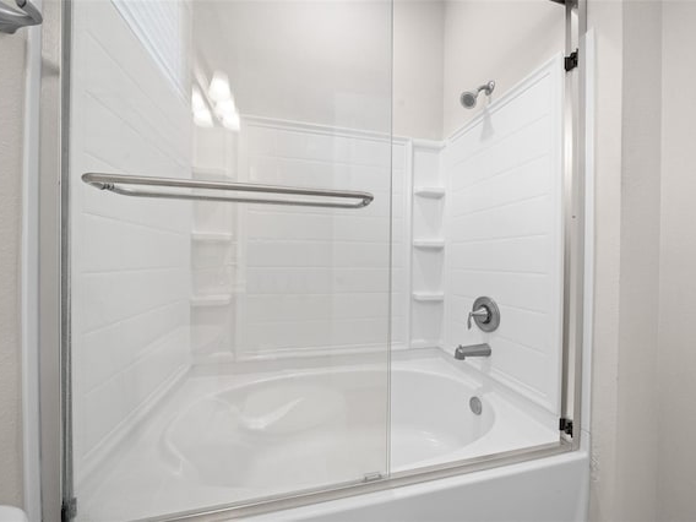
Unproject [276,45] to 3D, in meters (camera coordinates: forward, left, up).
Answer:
(0.97, 0.22, 0.65)

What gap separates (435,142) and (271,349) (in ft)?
4.96

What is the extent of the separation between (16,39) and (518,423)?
1691 mm

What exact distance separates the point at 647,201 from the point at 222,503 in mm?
1436

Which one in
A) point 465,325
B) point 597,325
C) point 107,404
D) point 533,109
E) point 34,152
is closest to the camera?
point 34,152

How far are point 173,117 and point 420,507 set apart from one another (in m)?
1.25

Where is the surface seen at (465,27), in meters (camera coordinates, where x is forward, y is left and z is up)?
(1.71, -0.64, 1.27)

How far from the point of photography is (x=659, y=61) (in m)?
0.95

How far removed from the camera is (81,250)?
754 millimetres

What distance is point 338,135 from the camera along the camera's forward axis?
3.16 ft

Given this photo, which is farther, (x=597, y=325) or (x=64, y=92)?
(x=597, y=325)

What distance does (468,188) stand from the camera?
1.64m

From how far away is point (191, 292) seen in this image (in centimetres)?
92

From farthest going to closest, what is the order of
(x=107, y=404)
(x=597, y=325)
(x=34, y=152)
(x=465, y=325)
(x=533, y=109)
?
(x=465, y=325) > (x=533, y=109) > (x=597, y=325) > (x=107, y=404) > (x=34, y=152)

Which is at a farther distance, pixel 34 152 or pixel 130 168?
pixel 130 168

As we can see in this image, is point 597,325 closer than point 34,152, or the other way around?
point 34,152

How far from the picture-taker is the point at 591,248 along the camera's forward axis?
99 centimetres

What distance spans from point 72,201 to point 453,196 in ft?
5.29

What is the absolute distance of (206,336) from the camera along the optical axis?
36.0 inches

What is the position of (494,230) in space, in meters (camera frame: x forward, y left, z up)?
(1.46, -0.68, 0.14)

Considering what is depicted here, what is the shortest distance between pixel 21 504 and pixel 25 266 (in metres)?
0.46

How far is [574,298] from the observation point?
104 cm

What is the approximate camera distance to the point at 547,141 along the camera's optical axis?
1.16 meters
